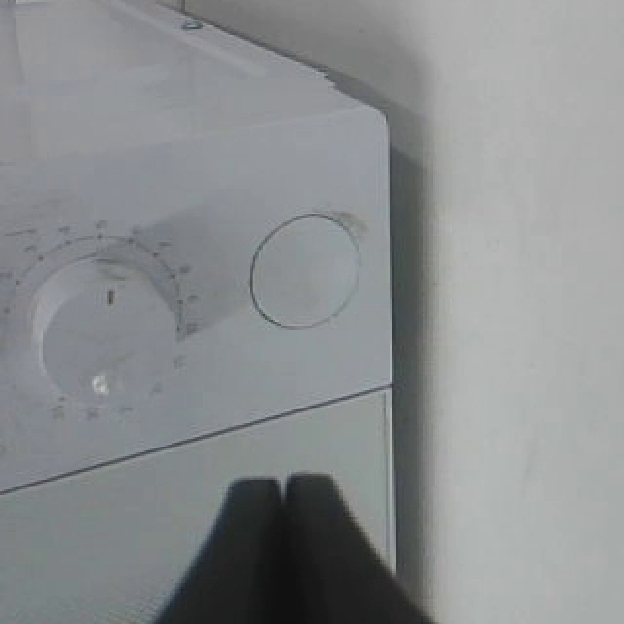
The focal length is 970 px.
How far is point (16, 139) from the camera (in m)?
0.26
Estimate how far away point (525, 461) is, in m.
0.28
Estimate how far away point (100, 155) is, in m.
0.25
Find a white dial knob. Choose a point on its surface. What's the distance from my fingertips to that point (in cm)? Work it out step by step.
Where the fingertips would meet: pixel (268, 547), depth ≈ 12.0 cm
White dial knob: pixel (102, 318), depth ≈ 24.9 cm
Ahead = object depth - fingertip depth = 24.9 - 12.0 = 12.9 cm
Right of the fingertips ≈ -4.2 cm
Down from the fingertips ≈ -2.5 cm
Distance = sqrt(ahead^2 + right^2 + down^2) = sqrt(12.9^2 + (-4.2)^2 + (-2.5)^2) = 13.8 cm
